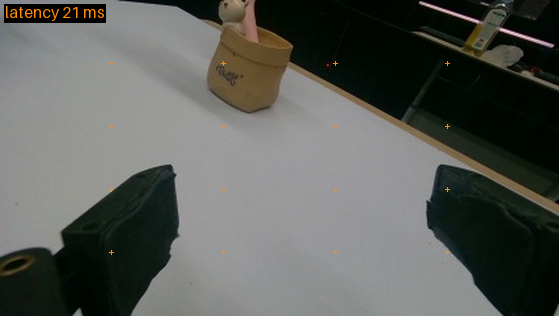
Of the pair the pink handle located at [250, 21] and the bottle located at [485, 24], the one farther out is the bottle.
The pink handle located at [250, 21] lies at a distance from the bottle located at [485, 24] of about 114 centimetres.
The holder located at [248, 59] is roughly 8 centimetres across.
